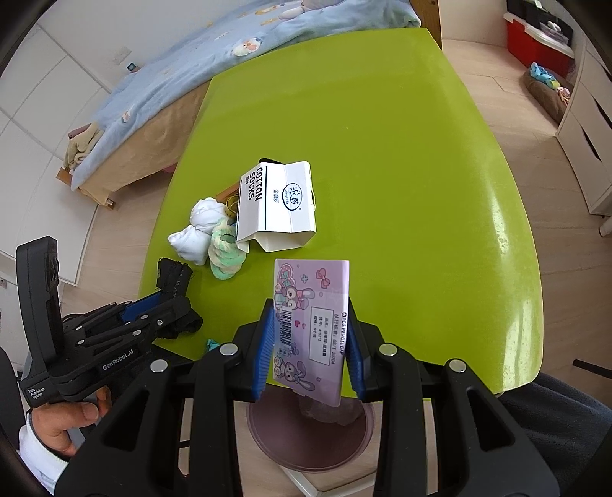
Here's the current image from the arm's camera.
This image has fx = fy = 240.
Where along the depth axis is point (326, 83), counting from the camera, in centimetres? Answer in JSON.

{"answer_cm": 27}

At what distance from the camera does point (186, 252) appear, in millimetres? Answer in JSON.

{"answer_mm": 202}

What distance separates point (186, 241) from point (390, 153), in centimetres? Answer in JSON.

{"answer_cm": 21}

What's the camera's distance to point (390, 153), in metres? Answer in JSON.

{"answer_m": 0.20}

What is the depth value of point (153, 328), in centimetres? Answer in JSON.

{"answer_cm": 14}

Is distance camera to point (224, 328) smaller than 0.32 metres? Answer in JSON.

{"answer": true}

